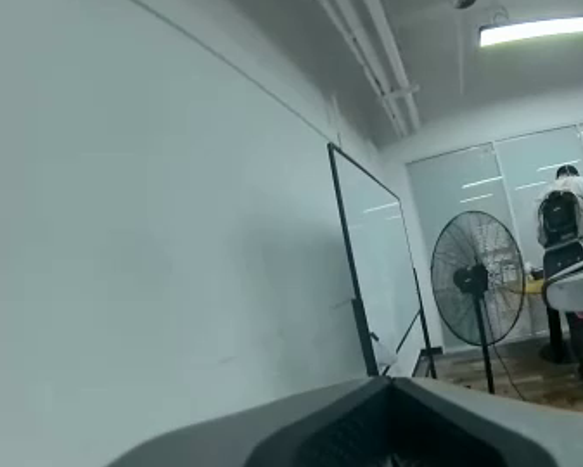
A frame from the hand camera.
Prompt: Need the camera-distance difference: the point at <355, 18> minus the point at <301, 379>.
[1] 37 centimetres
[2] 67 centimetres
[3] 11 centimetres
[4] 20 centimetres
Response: 1

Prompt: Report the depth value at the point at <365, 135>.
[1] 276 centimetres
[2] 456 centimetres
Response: 1

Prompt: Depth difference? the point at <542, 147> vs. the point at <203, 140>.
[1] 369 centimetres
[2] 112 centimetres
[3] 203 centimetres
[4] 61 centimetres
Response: 2

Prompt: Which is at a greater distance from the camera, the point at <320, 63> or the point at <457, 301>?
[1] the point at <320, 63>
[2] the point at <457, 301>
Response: 1

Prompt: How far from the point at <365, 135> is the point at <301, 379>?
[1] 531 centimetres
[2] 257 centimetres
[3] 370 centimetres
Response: 2

